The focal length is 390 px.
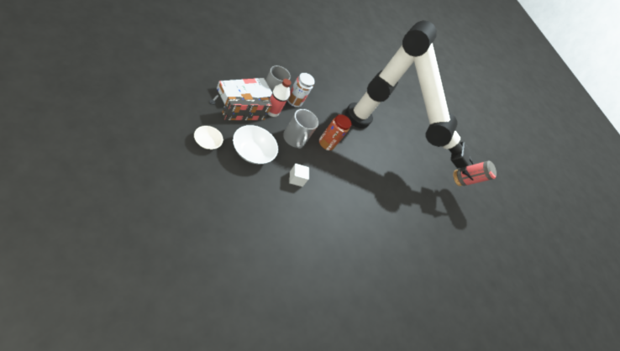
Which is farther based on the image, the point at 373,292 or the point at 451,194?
the point at 451,194

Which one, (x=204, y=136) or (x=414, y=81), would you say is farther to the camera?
(x=414, y=81)

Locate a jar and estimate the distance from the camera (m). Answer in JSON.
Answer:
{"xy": [335, 132], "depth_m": 1.394}

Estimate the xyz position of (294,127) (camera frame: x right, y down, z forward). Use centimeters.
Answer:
(-5.5, -16.9, 135.0)

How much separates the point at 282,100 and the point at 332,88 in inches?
15.26

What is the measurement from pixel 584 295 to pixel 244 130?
60.94 inches

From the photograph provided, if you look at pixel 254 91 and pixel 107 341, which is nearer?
pixel 107 341

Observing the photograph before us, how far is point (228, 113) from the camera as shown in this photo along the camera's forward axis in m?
1.316

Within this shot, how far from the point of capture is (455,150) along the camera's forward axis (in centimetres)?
147.6

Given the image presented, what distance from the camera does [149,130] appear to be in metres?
1.188

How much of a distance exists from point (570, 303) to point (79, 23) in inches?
83.82

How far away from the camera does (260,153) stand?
1323 millimetres

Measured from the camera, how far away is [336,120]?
1377 mm

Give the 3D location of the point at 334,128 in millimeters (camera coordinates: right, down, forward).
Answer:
(88, -167, 1388)

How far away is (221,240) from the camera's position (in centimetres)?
109.4

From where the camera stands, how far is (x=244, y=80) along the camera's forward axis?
4.717ft

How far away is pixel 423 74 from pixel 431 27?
0.510 ft

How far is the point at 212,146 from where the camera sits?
1.252 metres

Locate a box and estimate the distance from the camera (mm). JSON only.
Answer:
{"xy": [244, 88], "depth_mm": 1412}
